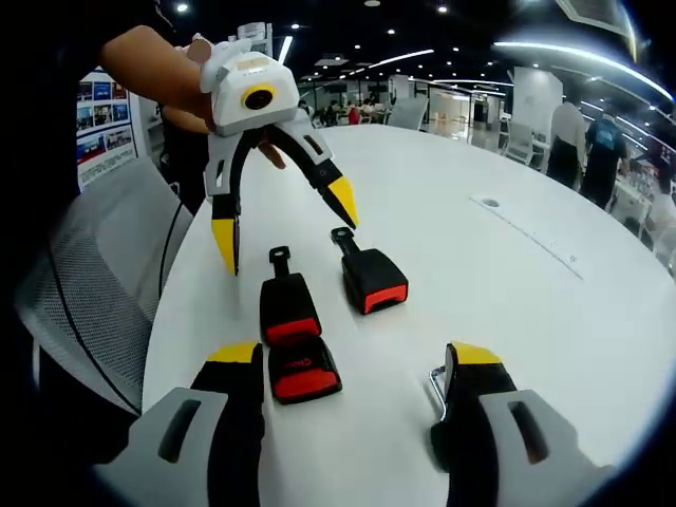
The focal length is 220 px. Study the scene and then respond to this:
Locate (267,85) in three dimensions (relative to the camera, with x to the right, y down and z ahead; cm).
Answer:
(-6.0, -12.5, 13.0)

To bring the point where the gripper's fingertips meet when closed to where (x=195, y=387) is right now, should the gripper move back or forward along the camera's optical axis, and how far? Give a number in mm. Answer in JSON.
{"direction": "back", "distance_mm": 66}

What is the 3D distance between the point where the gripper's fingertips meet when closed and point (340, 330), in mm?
76

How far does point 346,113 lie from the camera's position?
4708 mm

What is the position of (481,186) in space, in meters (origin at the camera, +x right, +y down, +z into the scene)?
(0.349, -0.160, 0.484)

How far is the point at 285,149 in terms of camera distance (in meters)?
0.203

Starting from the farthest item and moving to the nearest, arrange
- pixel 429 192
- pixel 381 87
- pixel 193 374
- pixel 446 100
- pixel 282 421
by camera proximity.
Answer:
pixel 381 87 → pixel 446 100 → pixel 429 192 → pixel 193 374 → pixel 282 421

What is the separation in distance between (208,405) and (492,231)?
1.322ft

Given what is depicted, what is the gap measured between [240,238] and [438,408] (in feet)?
1.168

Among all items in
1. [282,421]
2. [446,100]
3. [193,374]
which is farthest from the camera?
[446,100]

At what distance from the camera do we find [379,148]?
2.737ft

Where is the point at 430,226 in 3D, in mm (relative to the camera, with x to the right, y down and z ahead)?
(135, -35, 337)

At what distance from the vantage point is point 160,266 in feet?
1.114

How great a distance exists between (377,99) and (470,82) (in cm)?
284.4

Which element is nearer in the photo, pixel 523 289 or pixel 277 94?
pixel 277 94

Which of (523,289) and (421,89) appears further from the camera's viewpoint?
(421,89)

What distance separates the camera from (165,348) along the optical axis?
0.170 m

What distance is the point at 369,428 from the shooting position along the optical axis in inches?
4.84

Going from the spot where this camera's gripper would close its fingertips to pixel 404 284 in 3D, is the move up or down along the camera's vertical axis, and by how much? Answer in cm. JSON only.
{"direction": "up", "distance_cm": 2.7}

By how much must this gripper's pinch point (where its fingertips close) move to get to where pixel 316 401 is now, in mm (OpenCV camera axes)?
(-27, 57, 17)

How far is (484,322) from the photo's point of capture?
0.610 feet

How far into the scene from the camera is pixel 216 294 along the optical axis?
0.792ft

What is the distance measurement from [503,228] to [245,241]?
440 millimetres

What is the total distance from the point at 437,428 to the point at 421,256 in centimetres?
20.9

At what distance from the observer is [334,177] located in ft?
0.676

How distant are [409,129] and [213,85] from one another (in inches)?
60.57

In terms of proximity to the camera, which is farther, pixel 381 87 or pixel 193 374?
pixel 381 87
